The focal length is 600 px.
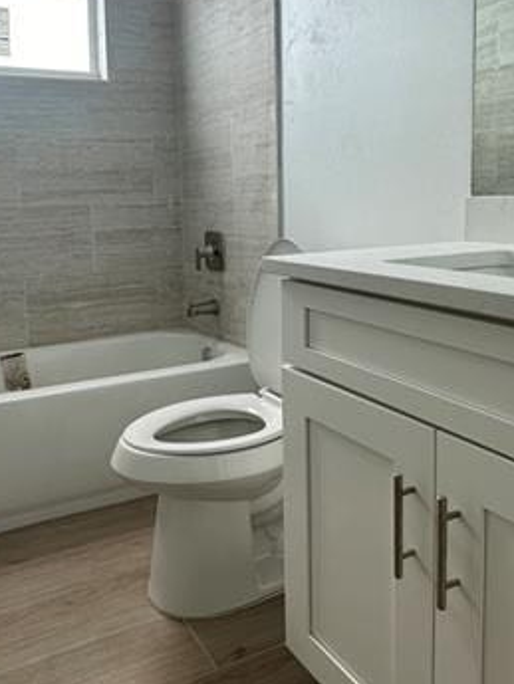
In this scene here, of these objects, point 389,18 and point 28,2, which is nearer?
point 389,18

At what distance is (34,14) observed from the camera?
2287 mm

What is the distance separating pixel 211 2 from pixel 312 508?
1.94m

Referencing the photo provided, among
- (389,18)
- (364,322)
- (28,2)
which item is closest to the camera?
(364,322)

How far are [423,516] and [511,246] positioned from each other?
2.06 feet

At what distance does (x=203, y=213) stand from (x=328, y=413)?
5.38ft

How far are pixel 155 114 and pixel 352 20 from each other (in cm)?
119

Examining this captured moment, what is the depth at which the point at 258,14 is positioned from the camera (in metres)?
1.93

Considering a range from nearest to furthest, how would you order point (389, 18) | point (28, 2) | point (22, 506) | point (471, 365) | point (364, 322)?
1. point (471, 365)
2. point (364, 322)
3. point (389, 18)
4. point (22, 506)
5. point (28, 2)

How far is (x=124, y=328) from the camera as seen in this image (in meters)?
2.66

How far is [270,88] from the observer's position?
1.94 meters

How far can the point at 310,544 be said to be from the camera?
1.15 m

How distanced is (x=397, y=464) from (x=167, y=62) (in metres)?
2.20

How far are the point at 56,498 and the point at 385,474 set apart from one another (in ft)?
4.36

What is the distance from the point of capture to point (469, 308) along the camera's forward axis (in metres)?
0.75

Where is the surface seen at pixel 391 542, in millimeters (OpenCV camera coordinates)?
(191, 283, 965)

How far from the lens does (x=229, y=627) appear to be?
1503mm

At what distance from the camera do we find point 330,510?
1092 mm

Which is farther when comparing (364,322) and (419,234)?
(419,234)

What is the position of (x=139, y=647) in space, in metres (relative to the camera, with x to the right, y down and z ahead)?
(-0.27, 0.66, 1.44)

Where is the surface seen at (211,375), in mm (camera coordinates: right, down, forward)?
(-174, 100, 2173)

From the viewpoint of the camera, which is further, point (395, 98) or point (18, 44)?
point (18, 44)

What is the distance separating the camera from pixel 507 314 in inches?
27.7
